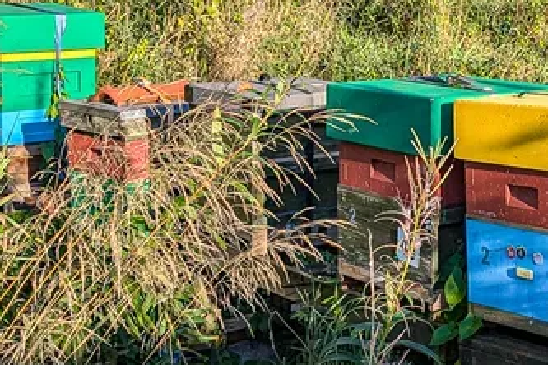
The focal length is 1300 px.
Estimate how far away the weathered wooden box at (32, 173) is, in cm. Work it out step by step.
Edge pixels: (29, 144), (29, 205)
True size ≈ 29.3 cm
Size in the image = 205 − 144 = 61 px
Depth = focal length × true size ÷ size in the image = 1300 × 29.3 ÷ 61 = 624.4 cm
